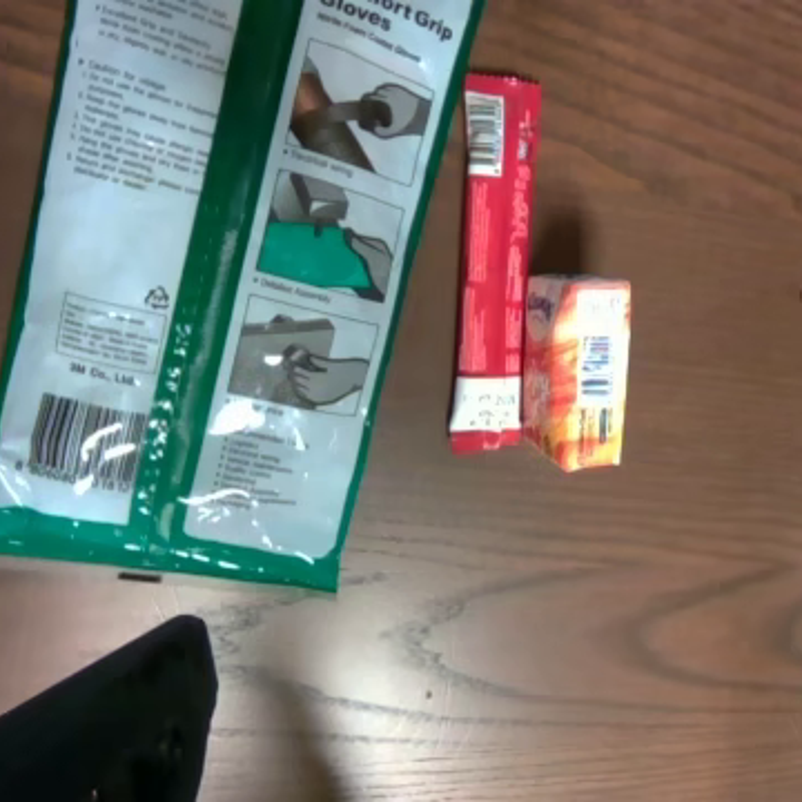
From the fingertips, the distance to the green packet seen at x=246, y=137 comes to 23.0 cm.
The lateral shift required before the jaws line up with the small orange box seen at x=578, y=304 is 2.5 cm to the right.
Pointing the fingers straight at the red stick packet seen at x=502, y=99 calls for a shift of 0.4 cm to the left and 5.4 cm up.
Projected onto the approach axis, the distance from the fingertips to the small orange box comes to 19.0 cm.
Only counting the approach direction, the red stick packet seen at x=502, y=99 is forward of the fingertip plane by 24.6 cm.
